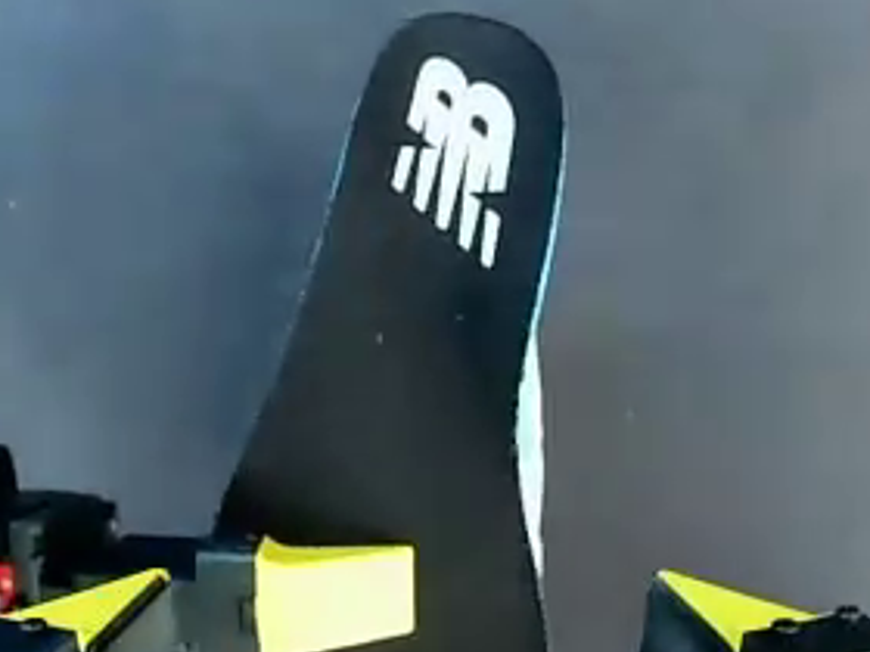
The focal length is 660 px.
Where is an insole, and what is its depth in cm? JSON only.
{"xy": [467, 647], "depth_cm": 14.8}
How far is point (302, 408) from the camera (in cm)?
15.4
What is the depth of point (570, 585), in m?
0.383
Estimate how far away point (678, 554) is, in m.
0.382
